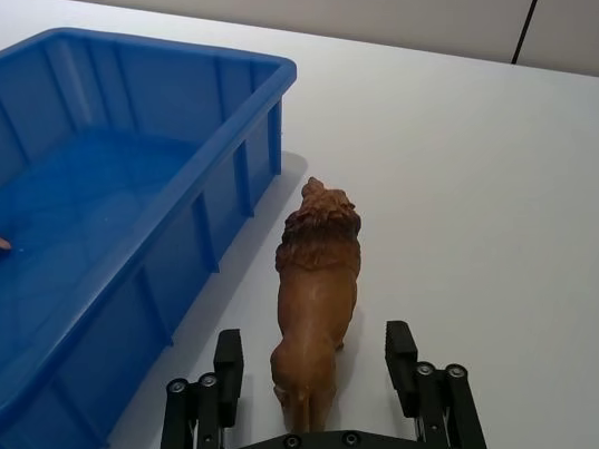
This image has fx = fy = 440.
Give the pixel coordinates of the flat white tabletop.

(x=527, y=184)

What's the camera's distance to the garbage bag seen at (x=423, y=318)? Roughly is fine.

no garbage bag in view

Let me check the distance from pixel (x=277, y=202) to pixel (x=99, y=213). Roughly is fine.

108 mm

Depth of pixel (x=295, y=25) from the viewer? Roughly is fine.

513 mm

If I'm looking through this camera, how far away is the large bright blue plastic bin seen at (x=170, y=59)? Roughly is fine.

285 mm

